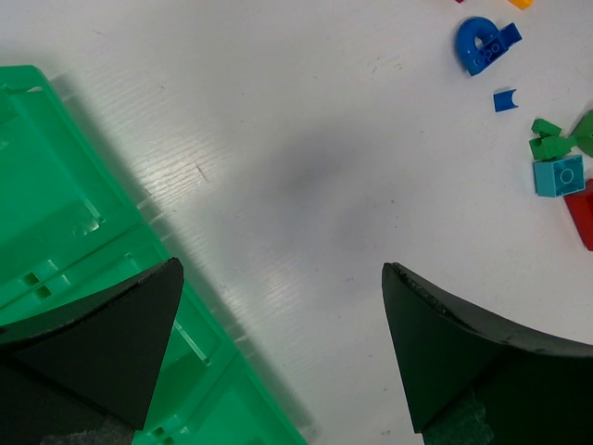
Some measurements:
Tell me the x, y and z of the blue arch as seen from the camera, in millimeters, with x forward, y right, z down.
(305, 155, -153)

